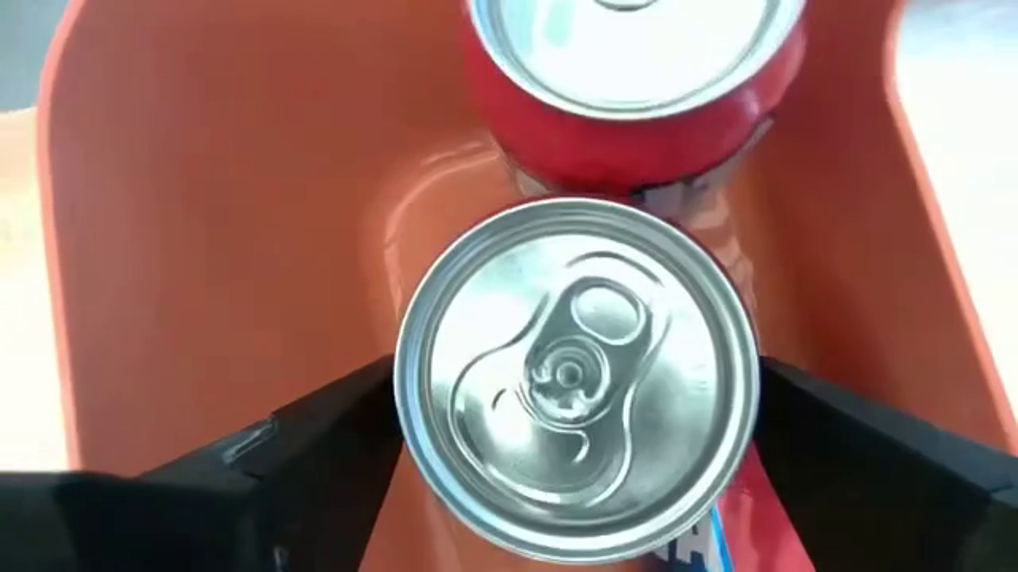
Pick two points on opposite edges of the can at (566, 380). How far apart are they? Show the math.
Physical size ≈ 5.6 cm
Edges: (395, 380), (757, 380)
Apparent size = 757 − 395 = 362 px
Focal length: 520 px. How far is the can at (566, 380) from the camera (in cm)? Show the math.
Distance = focal length × physical size ÷ apparent size = 520 × 5.6 ÷ 362 = 8.0 cm
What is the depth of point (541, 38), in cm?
8.3
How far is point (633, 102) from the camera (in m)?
0.080
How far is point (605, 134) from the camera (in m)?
0.085
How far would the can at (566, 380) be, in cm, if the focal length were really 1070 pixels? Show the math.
Distance = focal length × physical size ÷ apparent size = 1070 × 5.6 ÷ 362 = 16.6 cm
